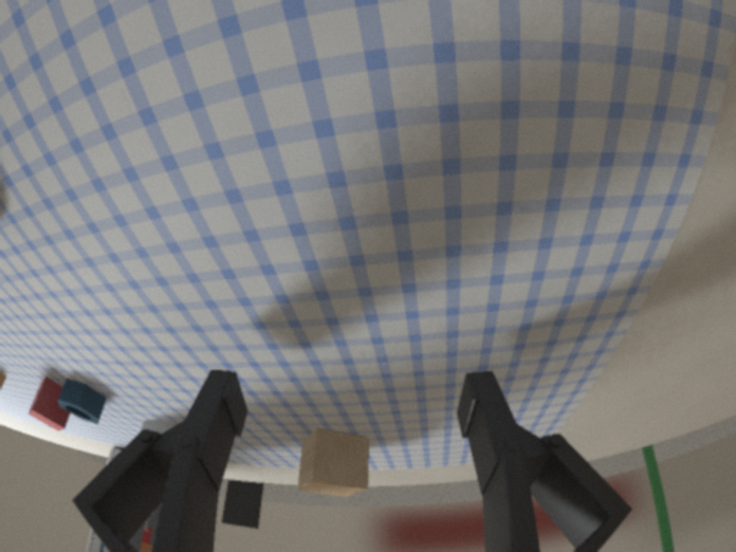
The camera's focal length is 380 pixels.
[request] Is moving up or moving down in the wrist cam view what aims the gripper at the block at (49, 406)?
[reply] down
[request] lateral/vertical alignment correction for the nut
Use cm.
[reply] left 18; down 5
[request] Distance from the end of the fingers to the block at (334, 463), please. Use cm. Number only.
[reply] 8
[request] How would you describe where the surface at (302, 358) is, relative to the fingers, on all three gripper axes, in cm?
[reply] left 2; up 1; forward 2
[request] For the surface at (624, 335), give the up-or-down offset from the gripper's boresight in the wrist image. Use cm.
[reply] up 2
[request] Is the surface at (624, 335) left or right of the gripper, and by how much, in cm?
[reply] right 12
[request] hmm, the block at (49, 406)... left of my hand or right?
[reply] left
